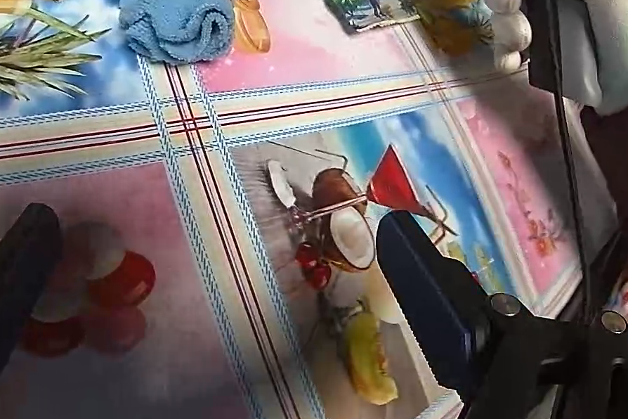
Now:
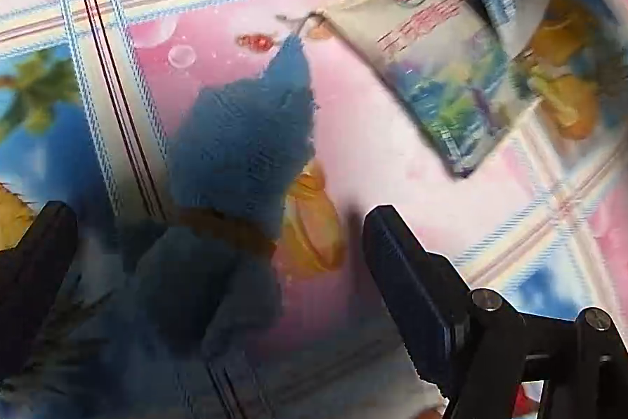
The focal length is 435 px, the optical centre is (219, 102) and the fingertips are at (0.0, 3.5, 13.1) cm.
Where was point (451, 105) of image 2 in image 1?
out of view
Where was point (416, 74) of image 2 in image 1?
out of view
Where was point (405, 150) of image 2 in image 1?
[315, 9]
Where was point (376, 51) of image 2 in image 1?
out of view
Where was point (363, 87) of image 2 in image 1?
out of view
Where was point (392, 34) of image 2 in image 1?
out of view
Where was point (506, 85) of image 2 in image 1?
out of view
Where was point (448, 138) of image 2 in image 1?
[344, 3]
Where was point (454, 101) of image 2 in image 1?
out of view
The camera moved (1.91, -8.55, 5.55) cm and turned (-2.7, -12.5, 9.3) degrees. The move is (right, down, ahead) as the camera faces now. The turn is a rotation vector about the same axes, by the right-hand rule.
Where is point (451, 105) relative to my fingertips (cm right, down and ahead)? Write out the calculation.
Same point in image 1: out of view, so can't triangulate
Depth ~ 14.0 cm
Right of the camera ~ 8.3 cm
Down from the camera ~ 0.1 cm
From the fingertips = (right, down, depth) - fingertips = (8.3, 0.1, 14.0) - (0.0, 3.5, 13.1) = (8.3, -3.4, 0.9) cm
Between the fingers? no
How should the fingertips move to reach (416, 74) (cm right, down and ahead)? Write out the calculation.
Same point in image 1: out of view, so can't triangulate
Depth ~ 14.3 cm
Right of the camera ~ 7.0 cm
Down from the camera ~ -1.0 cm
From the fingertips = (right, down, depth) - fingertips = (7.0, -1.0, 14.3) - (0.0, 3.5, 13.1) = (7.0, -4.5, 1.2) cm
Between the fingers? no
